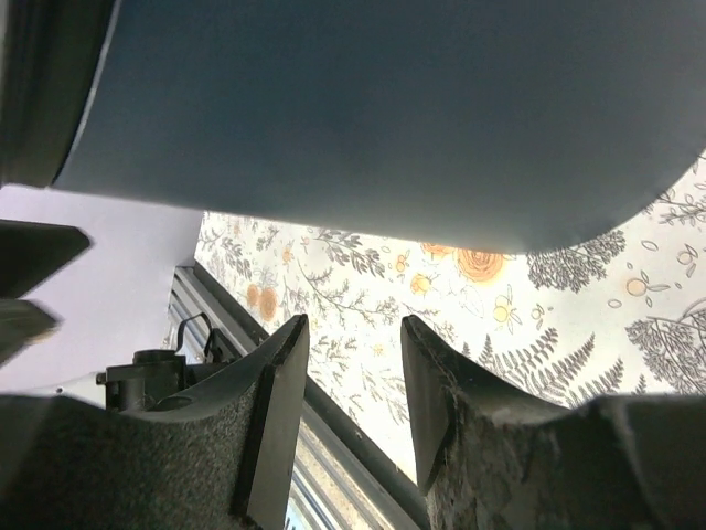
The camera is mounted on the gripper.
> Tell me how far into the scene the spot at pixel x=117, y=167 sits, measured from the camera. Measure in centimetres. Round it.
10 centimetres
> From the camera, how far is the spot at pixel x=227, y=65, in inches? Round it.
3 inches
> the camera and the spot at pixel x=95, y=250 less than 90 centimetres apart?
yes
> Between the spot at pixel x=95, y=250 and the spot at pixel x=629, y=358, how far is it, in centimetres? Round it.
71 centimetres
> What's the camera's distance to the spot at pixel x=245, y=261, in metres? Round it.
0.56 metres
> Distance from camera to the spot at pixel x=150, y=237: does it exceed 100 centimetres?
no
